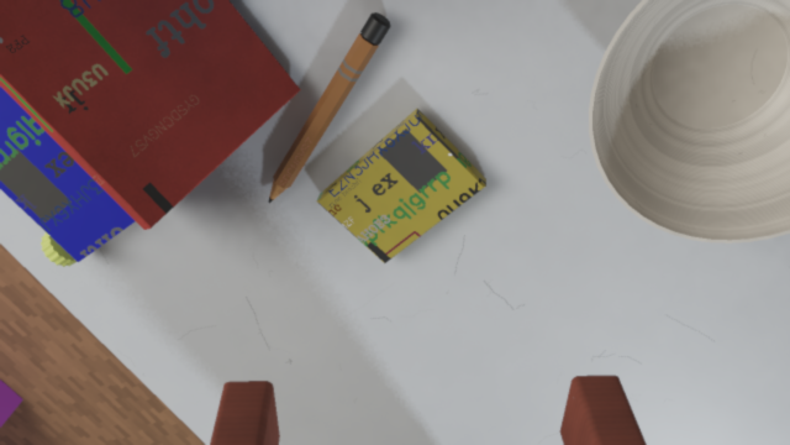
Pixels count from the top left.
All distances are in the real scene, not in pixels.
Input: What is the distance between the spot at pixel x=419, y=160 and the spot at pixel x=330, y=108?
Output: Roughly 4.2 centimetres
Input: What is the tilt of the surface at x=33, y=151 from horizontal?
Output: Roughly 0 deg
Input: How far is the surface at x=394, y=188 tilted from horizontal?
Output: Roughly 0 deg
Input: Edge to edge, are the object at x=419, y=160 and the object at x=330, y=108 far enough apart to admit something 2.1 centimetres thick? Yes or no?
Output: No
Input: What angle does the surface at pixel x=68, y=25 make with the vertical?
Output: Roughly 38 deg
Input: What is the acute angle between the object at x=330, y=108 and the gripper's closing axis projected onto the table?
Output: Roughly 58 deg
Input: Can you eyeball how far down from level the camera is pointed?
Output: Roughly 59 deg
